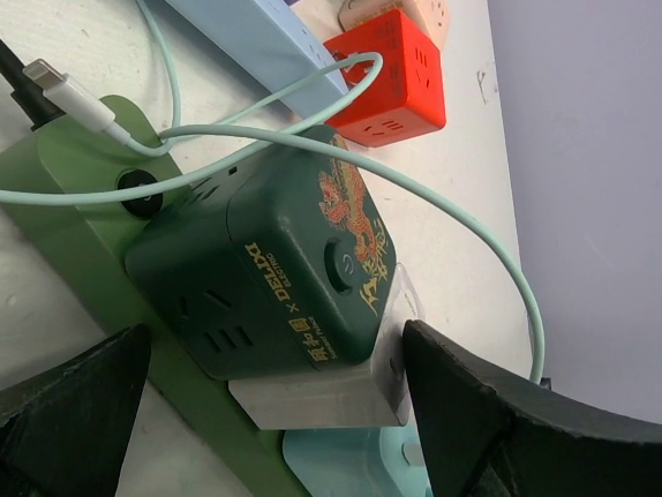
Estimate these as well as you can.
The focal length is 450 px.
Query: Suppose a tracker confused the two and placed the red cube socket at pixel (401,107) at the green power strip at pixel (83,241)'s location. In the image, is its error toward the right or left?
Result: left
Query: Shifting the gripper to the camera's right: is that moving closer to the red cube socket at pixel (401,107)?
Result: yes
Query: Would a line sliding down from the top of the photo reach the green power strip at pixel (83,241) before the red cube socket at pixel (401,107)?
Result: no
